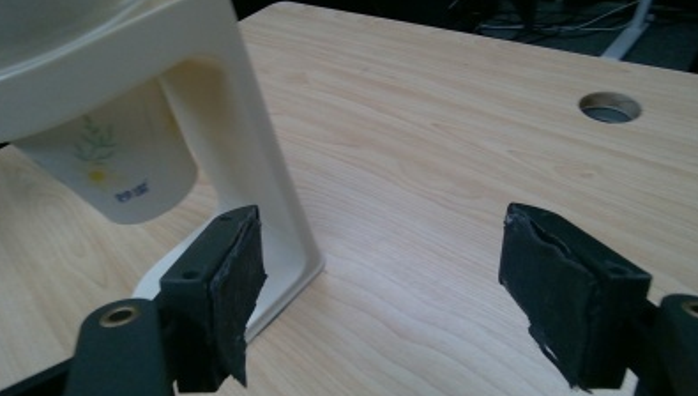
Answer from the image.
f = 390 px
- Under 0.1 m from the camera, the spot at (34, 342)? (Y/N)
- N
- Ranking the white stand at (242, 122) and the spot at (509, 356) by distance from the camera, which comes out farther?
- That's the spot at (509, 356).
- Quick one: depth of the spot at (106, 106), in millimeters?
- That's 144 mm.
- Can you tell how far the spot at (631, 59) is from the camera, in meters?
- About 1.376 m.
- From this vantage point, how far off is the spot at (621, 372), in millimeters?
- 69 mm, roughly.
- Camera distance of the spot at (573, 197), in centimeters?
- Around 28.2 cm.
